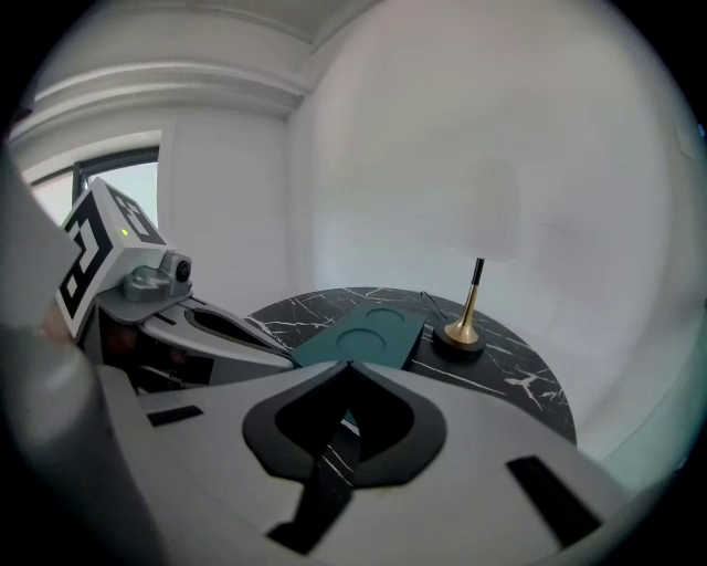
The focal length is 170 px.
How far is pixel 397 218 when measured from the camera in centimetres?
64.2

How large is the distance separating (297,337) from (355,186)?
72.4 centimetres

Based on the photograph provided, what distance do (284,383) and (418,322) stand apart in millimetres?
296

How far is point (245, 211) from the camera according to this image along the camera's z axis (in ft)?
3.784

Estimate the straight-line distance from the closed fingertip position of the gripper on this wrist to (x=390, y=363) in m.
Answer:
0.138

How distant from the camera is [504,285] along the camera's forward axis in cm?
42.1

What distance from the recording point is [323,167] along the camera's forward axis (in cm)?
88.7

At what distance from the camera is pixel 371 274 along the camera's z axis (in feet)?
2.634

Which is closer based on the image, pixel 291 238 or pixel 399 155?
pixel 399 155

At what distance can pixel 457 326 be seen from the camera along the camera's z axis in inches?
13.21

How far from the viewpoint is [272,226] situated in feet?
4.405

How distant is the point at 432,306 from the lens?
0.519 metres

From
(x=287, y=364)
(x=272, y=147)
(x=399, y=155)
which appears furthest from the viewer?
(x=272, y=147)

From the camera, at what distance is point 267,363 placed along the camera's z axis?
0.303ft

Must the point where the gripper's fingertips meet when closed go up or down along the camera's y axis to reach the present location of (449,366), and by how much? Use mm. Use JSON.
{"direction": "down", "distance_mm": 114}

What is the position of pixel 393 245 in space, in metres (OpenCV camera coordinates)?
(0.162, -0.149, 0.685)

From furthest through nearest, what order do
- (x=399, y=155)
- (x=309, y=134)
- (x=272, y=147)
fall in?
(x=272, y=147) > (x=309, y=134) > (x=399, y=155)

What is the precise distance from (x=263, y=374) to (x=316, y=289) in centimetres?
114.2

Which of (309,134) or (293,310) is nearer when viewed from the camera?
(293,310)

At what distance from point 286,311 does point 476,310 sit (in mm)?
626

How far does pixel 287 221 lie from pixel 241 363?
1.498 m

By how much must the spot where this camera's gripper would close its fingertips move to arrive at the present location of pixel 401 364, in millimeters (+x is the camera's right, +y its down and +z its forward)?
(71, 63, 108)

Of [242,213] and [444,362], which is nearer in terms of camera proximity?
[444,362]

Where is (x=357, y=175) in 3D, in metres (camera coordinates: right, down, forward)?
(0.010, -0.512, 0.727)

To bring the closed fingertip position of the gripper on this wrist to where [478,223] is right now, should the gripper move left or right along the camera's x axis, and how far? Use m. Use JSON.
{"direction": "right", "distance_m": 0.212}

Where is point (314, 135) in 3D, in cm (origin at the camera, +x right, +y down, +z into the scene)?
(-27.1, -96.7, 88.4)

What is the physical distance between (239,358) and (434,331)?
1.266 feet
